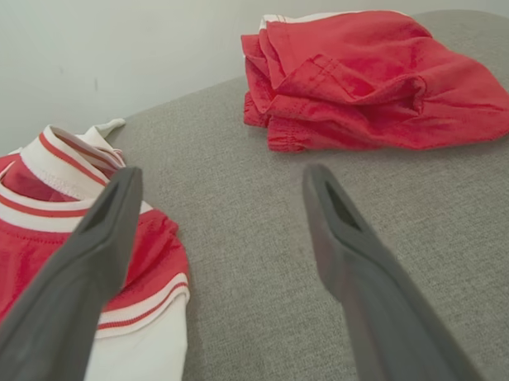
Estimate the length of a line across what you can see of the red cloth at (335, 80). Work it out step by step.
True size: about 15.1 cm
Edge pixels: (248, 82), (495, 79)
Size in pixels = sqrt((495 - 248)^2 + (82 - 79)^2) = 247 px
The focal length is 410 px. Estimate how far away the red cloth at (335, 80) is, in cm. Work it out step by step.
Distance = focal length * true size / size in pixels = 410 * 15.1 / 247 = 25.1 cm
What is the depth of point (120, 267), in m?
0.085
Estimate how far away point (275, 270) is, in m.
0.196
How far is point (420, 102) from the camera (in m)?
0.220
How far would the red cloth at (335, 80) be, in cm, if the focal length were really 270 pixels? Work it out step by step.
Distance = focal length * true size / size in pixels = 270 * 15.1 / 247 = 16.5 cm
